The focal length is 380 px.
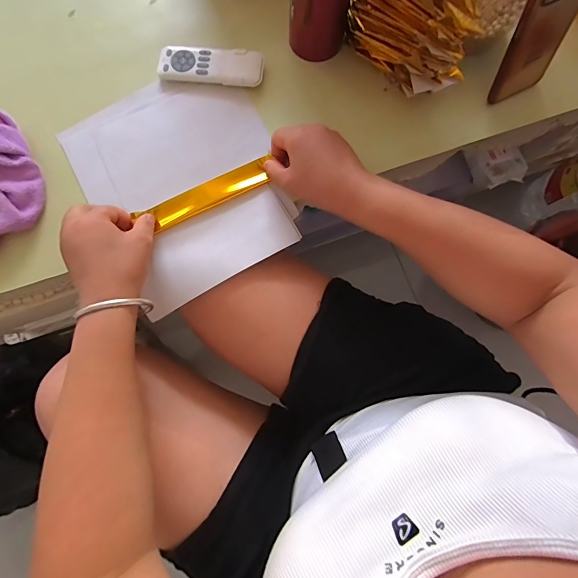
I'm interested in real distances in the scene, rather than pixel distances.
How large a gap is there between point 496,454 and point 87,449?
0.295m

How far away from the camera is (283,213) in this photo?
0.417 meters

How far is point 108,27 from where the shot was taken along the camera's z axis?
455 millimetres

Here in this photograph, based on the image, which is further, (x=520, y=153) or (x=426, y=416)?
(x=520, y=153)

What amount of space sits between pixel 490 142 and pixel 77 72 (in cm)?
54.5

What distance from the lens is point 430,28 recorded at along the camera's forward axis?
351 mm

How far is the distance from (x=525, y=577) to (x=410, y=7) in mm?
452

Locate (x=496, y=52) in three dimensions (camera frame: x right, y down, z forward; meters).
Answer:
(0.254, -0.292, 0.433)

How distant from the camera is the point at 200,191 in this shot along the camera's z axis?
429 millimetres

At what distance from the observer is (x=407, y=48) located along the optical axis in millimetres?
388

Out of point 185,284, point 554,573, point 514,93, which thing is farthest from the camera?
point 514,93

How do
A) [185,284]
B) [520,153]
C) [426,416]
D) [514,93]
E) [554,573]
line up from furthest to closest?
[520,153], [514,93], [185,284], [426,416], [554,573]

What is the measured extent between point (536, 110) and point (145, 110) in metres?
0.488

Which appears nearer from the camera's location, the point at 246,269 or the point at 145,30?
the point at 246,269

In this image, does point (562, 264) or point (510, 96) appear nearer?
point (562, 264)

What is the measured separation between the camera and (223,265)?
40.4 centimetres

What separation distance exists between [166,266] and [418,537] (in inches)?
12.44

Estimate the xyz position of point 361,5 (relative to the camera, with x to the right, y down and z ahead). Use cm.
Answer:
(7.9, -31.3, 38.1)

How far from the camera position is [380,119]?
1.515 feet

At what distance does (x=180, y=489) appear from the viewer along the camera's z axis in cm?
39.3

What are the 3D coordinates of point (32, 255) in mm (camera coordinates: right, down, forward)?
(-296, -41, 428)

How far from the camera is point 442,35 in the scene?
0.348 meters

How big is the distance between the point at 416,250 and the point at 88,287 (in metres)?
0.304
